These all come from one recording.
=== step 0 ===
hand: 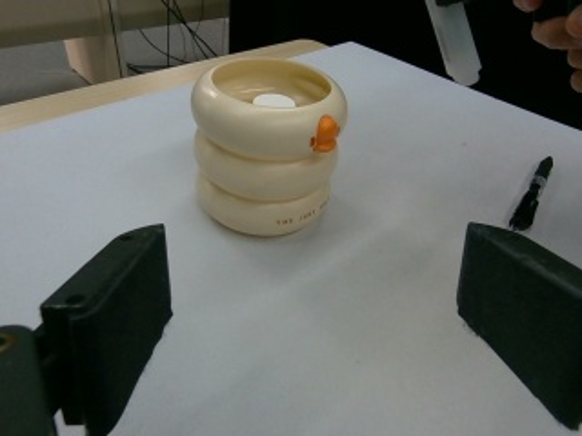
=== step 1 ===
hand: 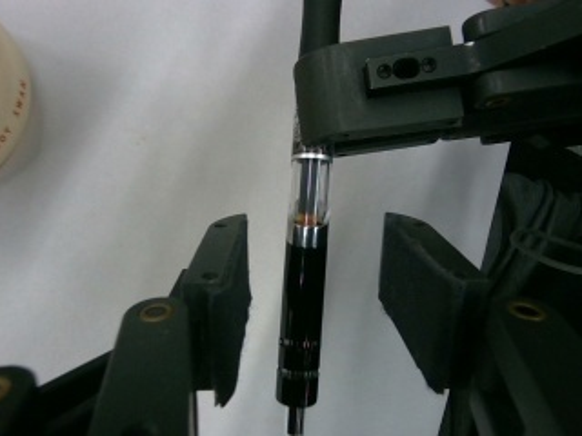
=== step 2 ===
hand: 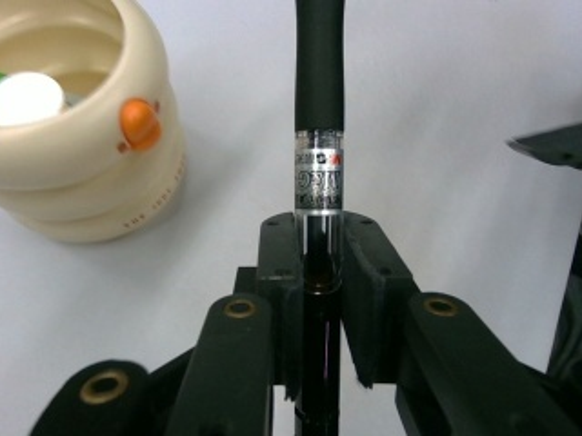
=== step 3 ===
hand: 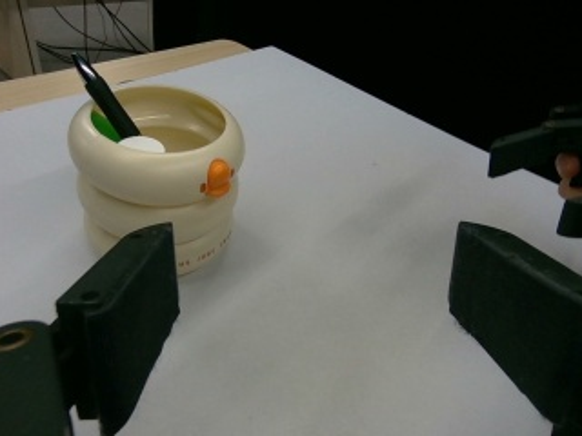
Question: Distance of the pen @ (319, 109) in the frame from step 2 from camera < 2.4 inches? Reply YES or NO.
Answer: NO

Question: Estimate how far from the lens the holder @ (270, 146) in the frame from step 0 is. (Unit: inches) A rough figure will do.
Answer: 9 inches

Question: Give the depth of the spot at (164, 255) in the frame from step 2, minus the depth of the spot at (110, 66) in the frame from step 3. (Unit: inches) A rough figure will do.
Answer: -12 inches

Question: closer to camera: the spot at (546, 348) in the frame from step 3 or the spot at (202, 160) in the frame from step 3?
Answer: the spot at (546, 348) in the frame from step 3

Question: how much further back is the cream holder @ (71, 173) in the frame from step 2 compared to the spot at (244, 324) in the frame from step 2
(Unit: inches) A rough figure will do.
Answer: 3 inches

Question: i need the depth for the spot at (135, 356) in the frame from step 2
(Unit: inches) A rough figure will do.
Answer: 8 inches

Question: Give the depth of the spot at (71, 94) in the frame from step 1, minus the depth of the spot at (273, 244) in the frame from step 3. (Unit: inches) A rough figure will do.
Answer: -5 inches

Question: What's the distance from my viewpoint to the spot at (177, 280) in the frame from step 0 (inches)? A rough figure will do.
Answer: 10 inches

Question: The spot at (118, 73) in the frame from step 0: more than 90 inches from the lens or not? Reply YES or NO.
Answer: NO

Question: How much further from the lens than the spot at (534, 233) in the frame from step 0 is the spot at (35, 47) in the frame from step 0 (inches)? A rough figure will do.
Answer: 72 inches

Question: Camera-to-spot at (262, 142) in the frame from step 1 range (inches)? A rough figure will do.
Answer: 8 inches

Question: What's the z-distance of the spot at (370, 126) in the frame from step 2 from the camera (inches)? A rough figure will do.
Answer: 11 inches

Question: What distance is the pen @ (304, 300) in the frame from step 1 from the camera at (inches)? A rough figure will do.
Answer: 4 inches

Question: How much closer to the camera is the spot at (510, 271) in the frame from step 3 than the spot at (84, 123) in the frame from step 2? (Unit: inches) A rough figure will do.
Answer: 2 inches

